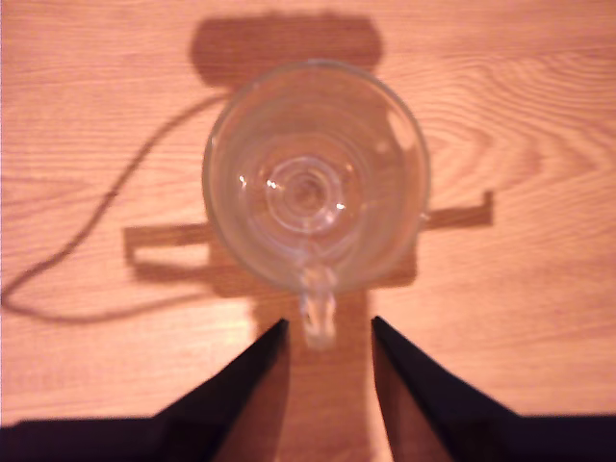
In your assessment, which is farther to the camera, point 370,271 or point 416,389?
point 370,271

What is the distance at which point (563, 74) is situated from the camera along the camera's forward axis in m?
0.23

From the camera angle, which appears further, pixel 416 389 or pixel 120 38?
pixel 120 38

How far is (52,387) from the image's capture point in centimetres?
22.2

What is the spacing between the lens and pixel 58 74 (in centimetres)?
21.8

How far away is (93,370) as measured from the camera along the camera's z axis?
223 millimetres

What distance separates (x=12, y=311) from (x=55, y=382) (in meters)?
0.04

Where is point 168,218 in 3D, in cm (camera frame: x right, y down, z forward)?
(-7.7, -1.1, 22.3)

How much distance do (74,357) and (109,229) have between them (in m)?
0.07

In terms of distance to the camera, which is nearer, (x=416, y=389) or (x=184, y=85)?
(x=416, y=389)

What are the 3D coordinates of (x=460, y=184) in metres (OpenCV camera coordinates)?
(0.076, -0.030, 0.233)

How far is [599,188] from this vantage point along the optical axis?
0.24 metres

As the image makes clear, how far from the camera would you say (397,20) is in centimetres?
22.9

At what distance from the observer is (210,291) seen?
8.89 inches

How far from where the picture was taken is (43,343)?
0.22 m

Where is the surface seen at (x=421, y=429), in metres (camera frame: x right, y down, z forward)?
(0.020, 0.038, 0.087)

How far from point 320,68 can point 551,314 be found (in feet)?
0.59

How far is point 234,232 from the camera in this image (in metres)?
0.22

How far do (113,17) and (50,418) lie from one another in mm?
205

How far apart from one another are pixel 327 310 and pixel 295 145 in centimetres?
8.7

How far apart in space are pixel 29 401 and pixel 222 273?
0.12 meters
